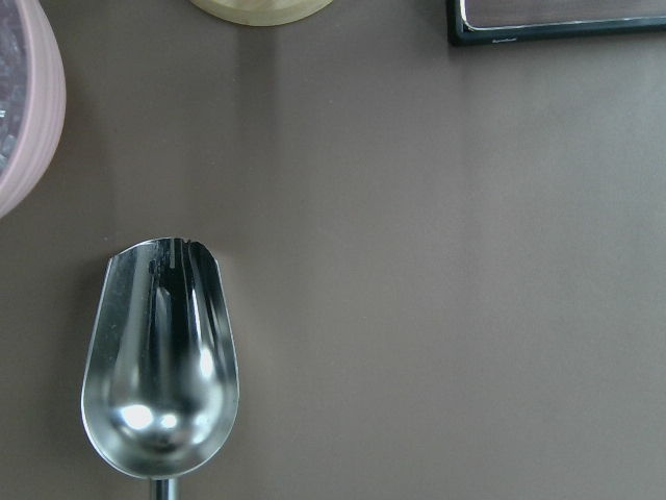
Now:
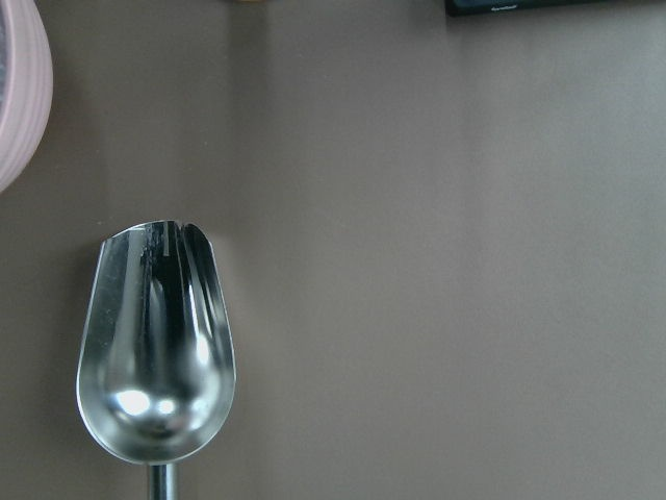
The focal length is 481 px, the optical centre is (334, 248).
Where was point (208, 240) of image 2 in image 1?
[214, 257]
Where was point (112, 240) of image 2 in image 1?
[119, 256]
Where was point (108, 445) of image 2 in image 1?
[112, 459]
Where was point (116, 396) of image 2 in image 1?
[119, 411]
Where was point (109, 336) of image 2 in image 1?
[115, 351]
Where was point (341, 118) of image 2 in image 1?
[346, 141]
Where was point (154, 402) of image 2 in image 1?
[157, 416]
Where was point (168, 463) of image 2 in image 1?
[170, 477]
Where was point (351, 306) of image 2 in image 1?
[351, 324]
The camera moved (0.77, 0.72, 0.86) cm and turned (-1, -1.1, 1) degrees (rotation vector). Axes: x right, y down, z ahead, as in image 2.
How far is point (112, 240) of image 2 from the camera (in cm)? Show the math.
Same point in image 1: (119, 256)
Lens distortion: small
Without the rotation = (119, 256) rotated by (1, 1.1, -1) degrees = (130, 251)
Parallax in x = 130 − 112 = 18 px
Pixels from centre = 130 − 334 = -204 px
Depth = (focal length × move right − pixels from centre × move ahead) / parallax = (481 × 0.77 − (-204) × 0.86) / 18 = (370.37 − (-175.44)) / 18 = 545.81 / 18 = 30.3 cm
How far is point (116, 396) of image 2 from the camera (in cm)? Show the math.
Same point in image 1: (119, 411)
Lens distortion: small
Without the rotation = (119, 411) rotated by (1, 1.1, -1) degrees = (134, 404)
Parallax in x = 134 − 116 = 18 px
Pixels from centre = 134 − 334 = -200 px
Depth = (focal length × move right − pixels from centre × move ahead) / parallax = (481 × 0.77 − (-200) × 0.86) / 18 = (370.37 − (-172)) / 18 = 542.37 / 18 = 30.1 cm
